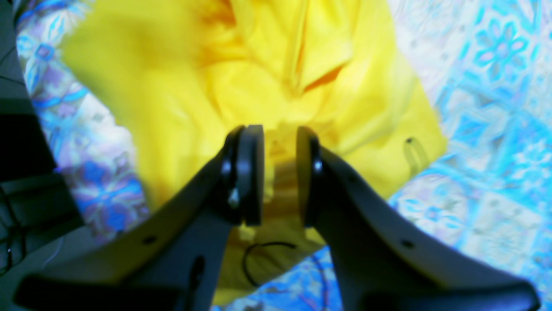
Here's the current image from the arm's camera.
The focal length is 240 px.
(1) does the camera sit more than 2.8 inches from the spot at (411, 173)
Solution: Yes.
(2) does the camera sit more than 14 inches from the spot at (496, 109)
Solution: No.
(3) does the camera sit more than 1 inch from the spot at (369, 242)
Solution: Yes.
(4) does the camera sit more than 11 inches from the spot at (205, 96)
Solution: No.
(5) does the camera sit more than 8 inches from the spot at (319, 176)
Solution: No.
(6) does the camera sit more than 4 inches from the spot at (525, 235)
Solution: Yes.
(7) Report the depth value at the spot at (535, 252). Measure in inches. Tell me briefly.
Solution: Looks like 9.4 inches.
